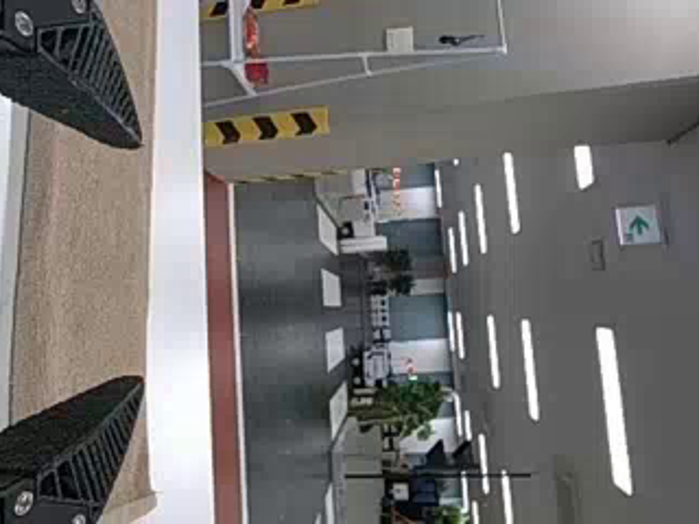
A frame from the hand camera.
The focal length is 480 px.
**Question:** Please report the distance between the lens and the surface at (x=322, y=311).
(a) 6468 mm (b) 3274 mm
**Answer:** (a)

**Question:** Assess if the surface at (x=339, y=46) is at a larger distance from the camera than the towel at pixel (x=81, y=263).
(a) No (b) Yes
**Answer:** (b)

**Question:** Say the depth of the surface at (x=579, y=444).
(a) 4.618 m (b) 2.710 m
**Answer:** (a)

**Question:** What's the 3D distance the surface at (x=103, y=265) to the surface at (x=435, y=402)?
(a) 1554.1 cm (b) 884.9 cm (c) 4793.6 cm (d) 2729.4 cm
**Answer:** (b)

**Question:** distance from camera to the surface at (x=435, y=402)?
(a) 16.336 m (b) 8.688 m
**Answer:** (b)

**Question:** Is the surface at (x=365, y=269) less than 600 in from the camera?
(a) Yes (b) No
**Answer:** (a)

